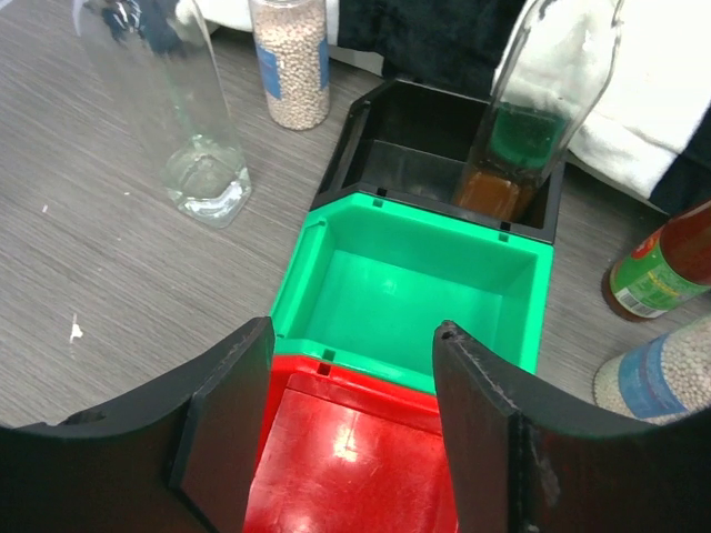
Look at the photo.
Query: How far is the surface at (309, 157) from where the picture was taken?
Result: 0.445 m
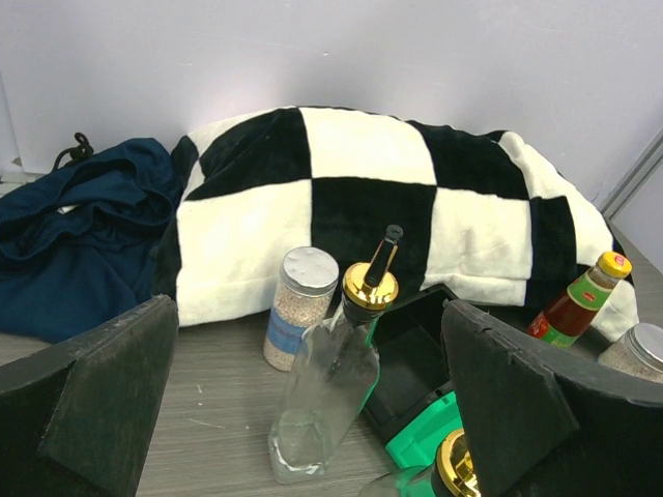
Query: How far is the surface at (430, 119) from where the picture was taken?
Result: 0.768 m
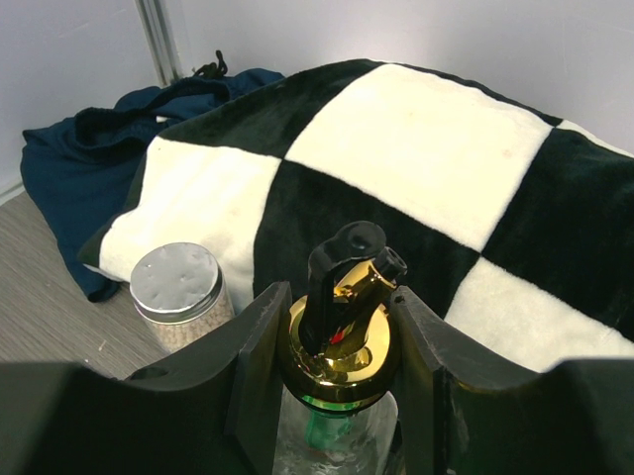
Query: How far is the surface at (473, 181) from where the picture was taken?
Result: 0.264 m
